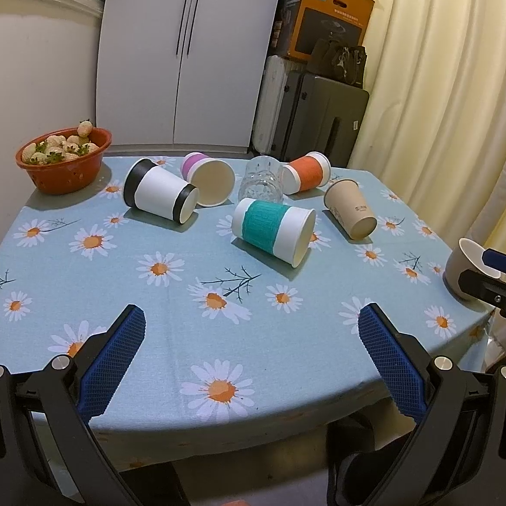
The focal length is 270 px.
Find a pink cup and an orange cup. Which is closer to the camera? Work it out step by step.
Pink cup: at (209, 179), depth: about 39.2 cm
Orange cup: at (307, 173), depth: about 47.4 cm
Comparison: 39.2 < 47.4
Closer: pink cup
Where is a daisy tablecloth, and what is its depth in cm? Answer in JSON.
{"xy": [175, 290], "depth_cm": 27.6}
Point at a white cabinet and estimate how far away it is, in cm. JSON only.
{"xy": [188, 47], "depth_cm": 123.9}
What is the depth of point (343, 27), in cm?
108.8
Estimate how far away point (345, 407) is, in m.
0.252
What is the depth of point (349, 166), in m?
1.394
